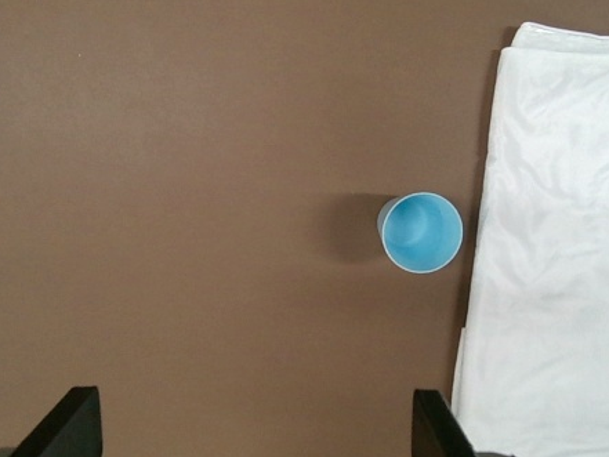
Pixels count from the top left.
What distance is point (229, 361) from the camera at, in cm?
approx. 60.2 cm
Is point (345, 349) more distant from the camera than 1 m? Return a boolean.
false
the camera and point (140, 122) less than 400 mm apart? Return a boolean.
false
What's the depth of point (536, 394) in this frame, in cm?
approx. 60.8 cm
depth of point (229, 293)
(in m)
approx. 0.592 m
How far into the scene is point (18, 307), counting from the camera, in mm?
approx. 584 mm
